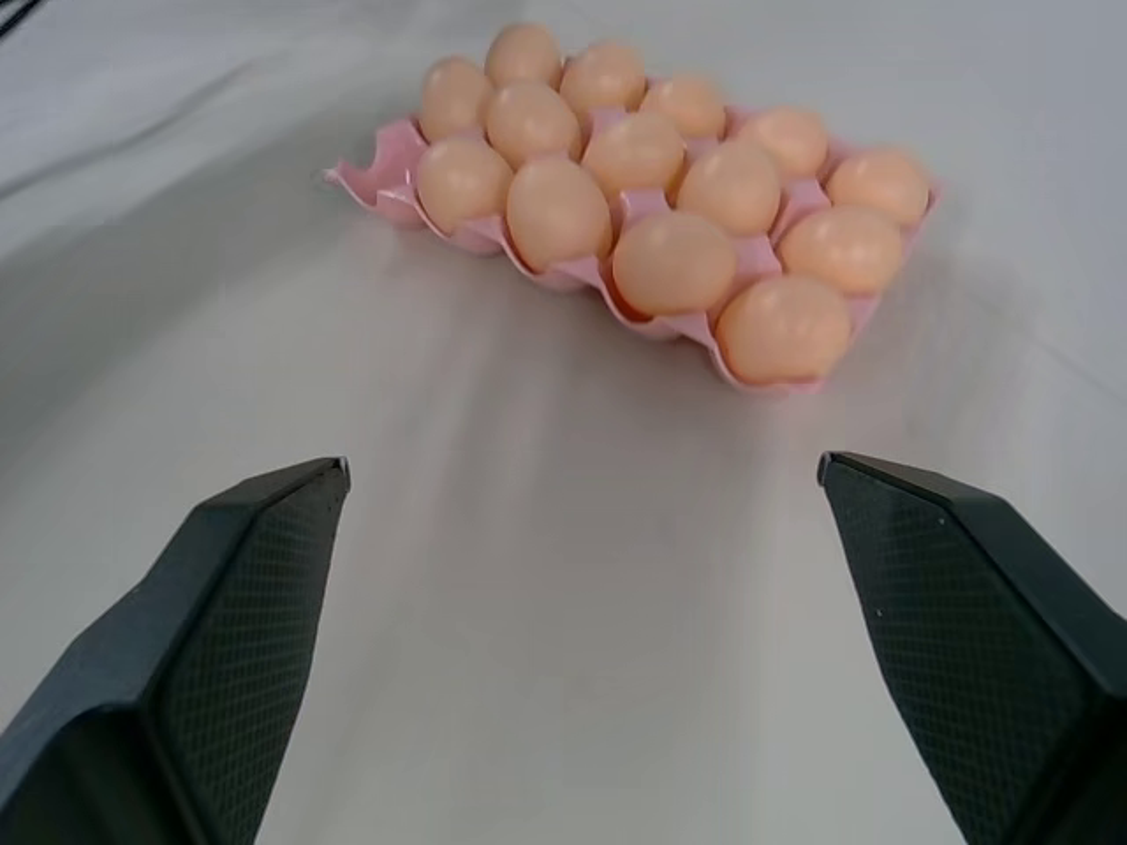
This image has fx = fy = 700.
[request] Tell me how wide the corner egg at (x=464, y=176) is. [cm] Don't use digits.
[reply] four centimetres
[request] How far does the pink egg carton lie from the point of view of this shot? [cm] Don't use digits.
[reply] thirty centimetres
